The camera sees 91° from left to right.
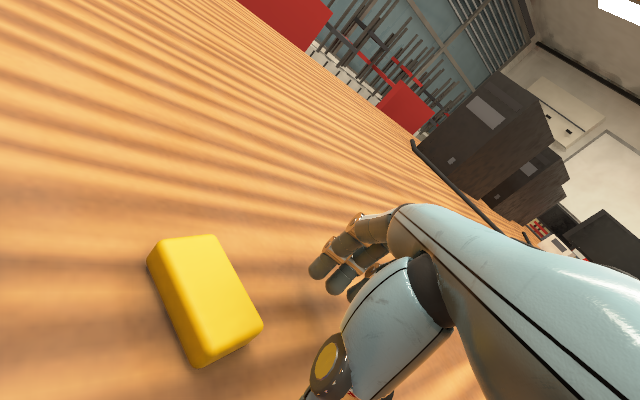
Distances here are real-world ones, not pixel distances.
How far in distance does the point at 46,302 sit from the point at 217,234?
0.108 meters

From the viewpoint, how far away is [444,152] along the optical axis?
1.404 metres

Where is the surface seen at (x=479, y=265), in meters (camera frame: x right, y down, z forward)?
(0.041, 0.017, 0.080)

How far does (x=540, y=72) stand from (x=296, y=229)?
7803mm

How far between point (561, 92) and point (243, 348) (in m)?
7.423

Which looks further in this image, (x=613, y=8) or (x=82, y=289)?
(x=613, y=8)

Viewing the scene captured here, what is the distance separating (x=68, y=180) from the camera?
0.603 ft

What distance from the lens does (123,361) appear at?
0.141 meters

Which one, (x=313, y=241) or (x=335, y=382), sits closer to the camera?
(x=335, y=382)

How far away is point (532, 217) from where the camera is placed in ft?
9.032

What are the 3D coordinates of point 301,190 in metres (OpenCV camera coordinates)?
(-0.022, -0.011, 0.377)

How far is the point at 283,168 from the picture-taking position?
15.18 inches

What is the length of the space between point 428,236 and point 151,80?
32.6 cm

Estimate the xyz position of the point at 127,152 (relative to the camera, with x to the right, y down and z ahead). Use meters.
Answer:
(-0.141, -0.035, 0.230)

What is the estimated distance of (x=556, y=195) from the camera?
8.347 ft

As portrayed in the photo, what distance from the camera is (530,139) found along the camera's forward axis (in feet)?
4.673

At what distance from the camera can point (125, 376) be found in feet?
0.453

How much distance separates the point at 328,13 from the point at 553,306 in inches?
64.19

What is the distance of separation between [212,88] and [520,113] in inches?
49.14

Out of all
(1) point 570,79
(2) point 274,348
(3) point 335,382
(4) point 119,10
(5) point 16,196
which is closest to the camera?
(3) point 335,382

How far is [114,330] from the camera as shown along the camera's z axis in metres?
0.147

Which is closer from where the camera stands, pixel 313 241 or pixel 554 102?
pixel 313 241

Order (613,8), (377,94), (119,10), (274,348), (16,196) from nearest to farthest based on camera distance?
(16,196) → (274,348) → (119,10) → (613,8) → (377,94)
